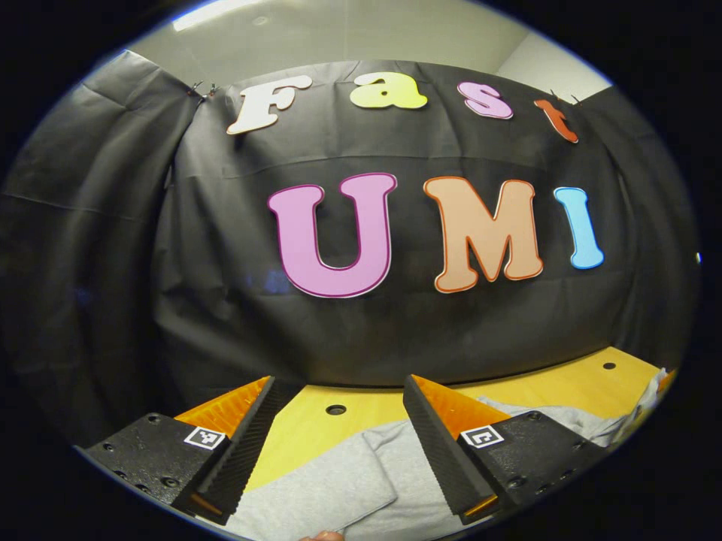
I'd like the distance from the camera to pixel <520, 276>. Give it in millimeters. about 527 millimeters
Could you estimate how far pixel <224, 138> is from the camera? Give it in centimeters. about 57 centimeters
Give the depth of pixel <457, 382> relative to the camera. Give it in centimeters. about 56 centimeters
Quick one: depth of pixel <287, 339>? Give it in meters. about 0.57 meters
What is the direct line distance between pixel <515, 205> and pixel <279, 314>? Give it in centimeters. about 70 centimeters
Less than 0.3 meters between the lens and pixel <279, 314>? no
